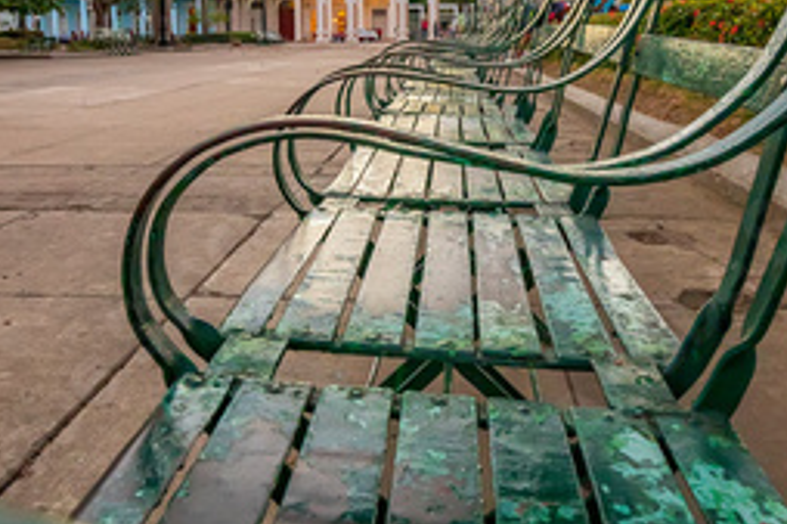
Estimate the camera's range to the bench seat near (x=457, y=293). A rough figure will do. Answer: roughly 92 cm
